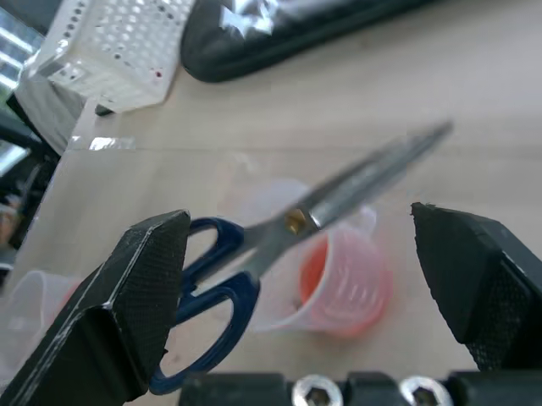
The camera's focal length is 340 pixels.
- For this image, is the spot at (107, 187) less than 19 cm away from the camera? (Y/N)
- N.
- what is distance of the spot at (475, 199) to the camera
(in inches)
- 7.1 in.
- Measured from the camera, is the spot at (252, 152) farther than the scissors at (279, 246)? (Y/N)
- Y.
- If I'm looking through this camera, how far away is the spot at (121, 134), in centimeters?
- 47.9 cm.
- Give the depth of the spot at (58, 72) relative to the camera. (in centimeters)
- 42.2 cm.
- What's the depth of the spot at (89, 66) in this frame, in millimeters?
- 391 mm.
